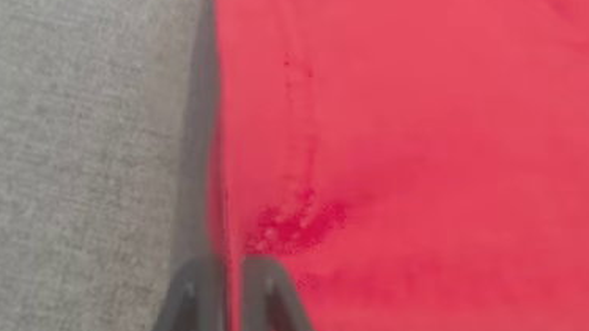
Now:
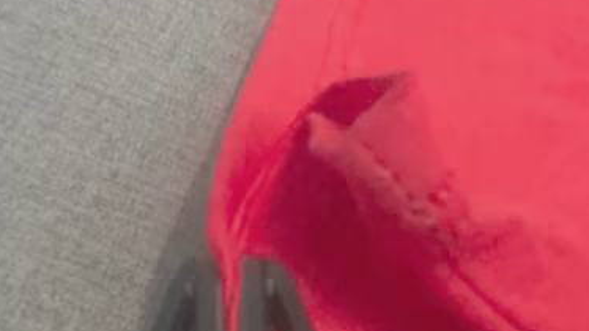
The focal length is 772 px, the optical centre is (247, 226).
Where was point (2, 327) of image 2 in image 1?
out of view
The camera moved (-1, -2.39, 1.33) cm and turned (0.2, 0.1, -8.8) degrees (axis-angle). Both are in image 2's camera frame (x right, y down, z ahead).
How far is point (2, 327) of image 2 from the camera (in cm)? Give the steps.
Match in image 1: out of view, so can't triangulate
Estimated depth ≈ 12.1 cm
